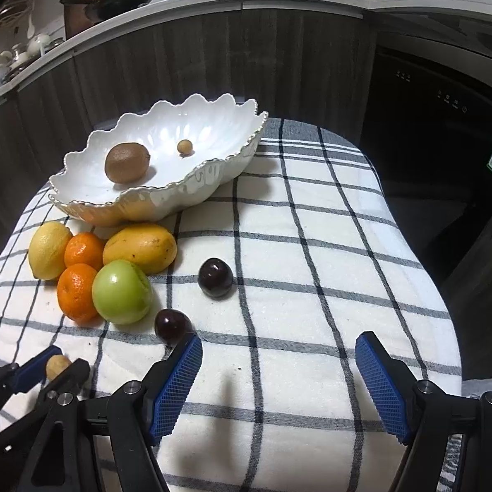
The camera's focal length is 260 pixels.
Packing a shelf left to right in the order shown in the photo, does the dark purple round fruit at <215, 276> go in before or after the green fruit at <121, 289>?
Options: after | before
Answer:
after
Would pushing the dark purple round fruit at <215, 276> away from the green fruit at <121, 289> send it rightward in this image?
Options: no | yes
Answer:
yes
